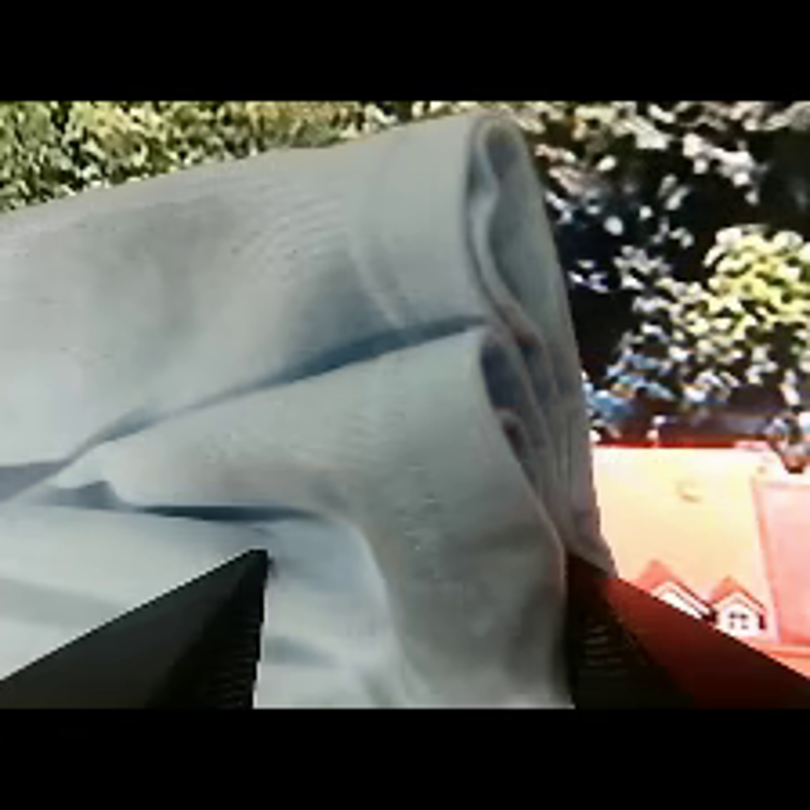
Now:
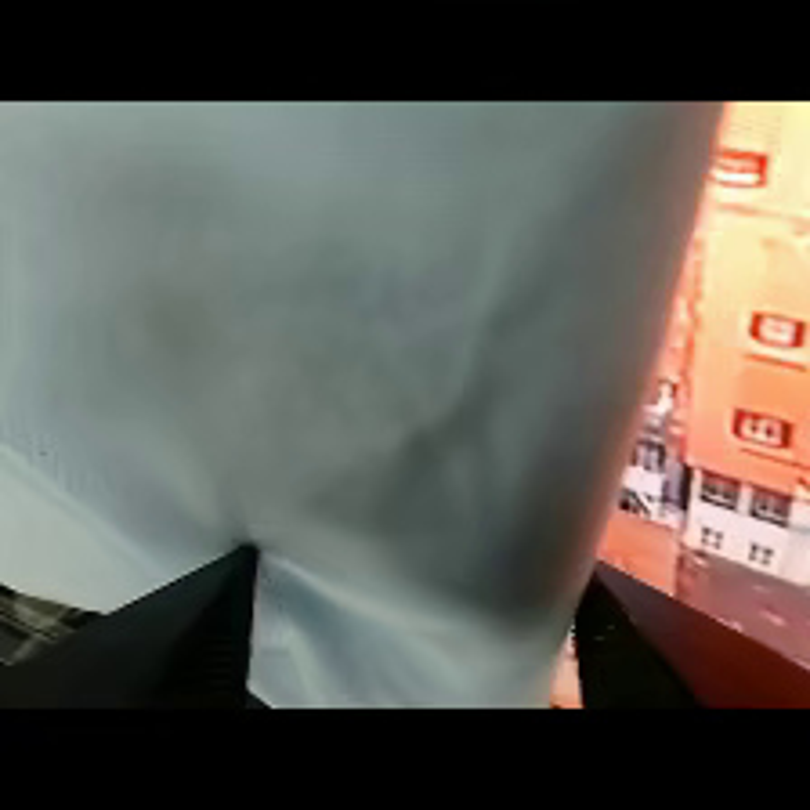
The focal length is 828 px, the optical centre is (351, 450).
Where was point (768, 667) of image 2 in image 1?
on the gripper
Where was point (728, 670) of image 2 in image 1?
on the gripper
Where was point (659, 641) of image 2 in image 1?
on the gripper
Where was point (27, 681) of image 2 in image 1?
on the gripper
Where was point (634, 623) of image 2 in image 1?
on the gripper
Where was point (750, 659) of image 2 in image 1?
on the gripper
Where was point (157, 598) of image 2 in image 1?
on the gripper
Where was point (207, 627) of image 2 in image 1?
on the gripper
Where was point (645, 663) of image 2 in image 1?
on the gripper
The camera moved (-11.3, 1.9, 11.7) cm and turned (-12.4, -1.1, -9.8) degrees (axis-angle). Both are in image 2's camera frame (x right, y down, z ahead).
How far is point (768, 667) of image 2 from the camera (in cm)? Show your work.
Match in image 1: it moves with the camera, so can't triangulate
Depth by eye ≈ 11.1 cm
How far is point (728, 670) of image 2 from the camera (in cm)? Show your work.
Match in image 1: it moves with the camera, so can't triangulate
Depth by eye ≈ 11.0 cm
